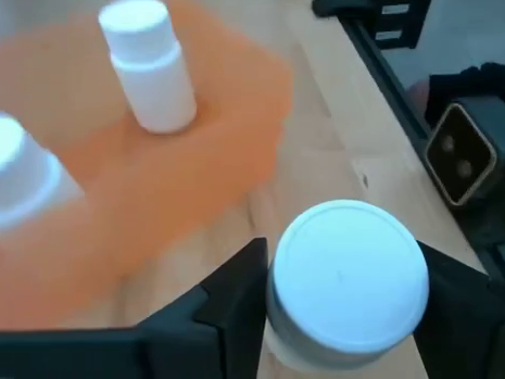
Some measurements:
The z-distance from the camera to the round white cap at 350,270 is 0.075m.
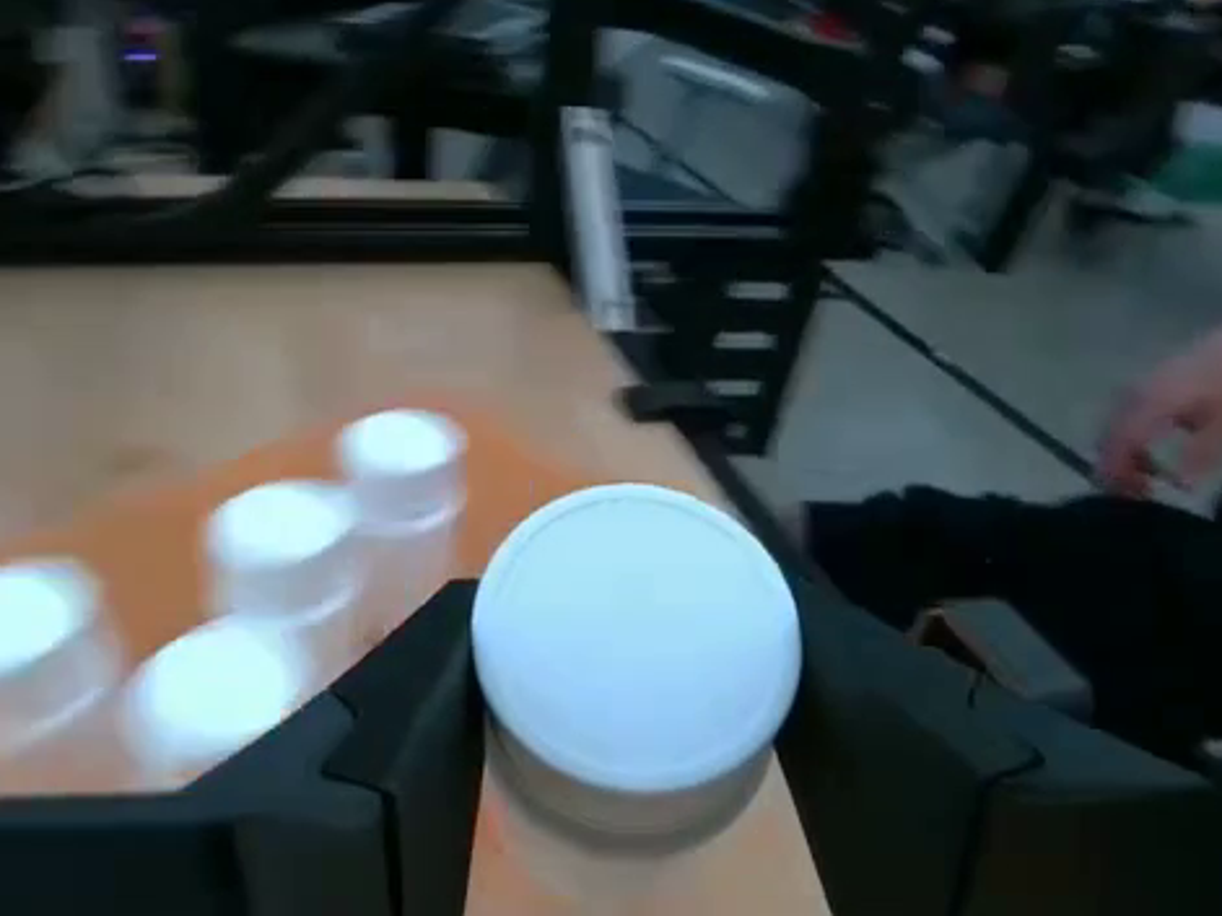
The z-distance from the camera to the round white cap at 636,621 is 0.092m.
